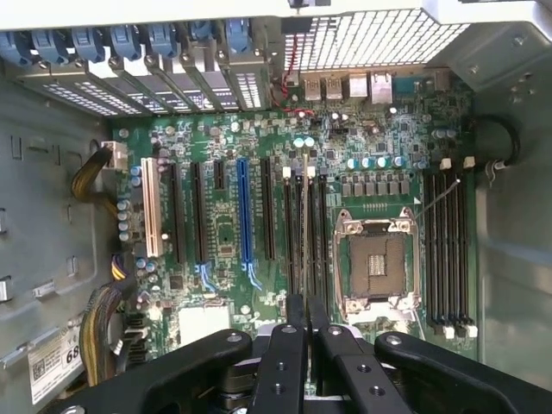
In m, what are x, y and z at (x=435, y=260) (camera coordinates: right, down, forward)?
(0.144, 0.044, 0.305)

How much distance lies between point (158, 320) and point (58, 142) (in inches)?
6.71

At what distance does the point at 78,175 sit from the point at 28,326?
10.0 centimetres

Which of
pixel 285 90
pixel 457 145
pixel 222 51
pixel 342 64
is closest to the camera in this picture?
pixel 222 51

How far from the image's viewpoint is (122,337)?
0.987 feet

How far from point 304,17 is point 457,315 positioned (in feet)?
0.925

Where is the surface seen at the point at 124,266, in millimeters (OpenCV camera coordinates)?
(-126, 46, 284)

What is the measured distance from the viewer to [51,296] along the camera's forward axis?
0.730 ft

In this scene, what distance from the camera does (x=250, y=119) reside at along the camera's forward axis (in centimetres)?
29.9

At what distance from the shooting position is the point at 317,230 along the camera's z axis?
30.1cm

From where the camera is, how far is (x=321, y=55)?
23.5 centimetres

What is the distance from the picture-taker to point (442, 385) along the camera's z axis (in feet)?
0.286

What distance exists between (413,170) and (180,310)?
0.795ft

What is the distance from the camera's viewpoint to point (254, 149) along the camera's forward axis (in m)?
0.300

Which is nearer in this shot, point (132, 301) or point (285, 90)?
point (285, 90)

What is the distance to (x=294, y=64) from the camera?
0.815ft

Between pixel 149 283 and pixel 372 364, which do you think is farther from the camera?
pixel 149 283

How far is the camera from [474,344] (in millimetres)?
307

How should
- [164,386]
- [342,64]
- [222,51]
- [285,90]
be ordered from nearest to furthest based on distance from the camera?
[164,386] → [222,51] → [342,64] → [285,90]

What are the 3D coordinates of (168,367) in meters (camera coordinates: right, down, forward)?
(-0.027, 0.040, 0.086)

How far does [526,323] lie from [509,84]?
0.173 metres

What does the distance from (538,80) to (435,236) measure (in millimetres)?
140

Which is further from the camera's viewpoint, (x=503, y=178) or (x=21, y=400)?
(x=503, y=178)
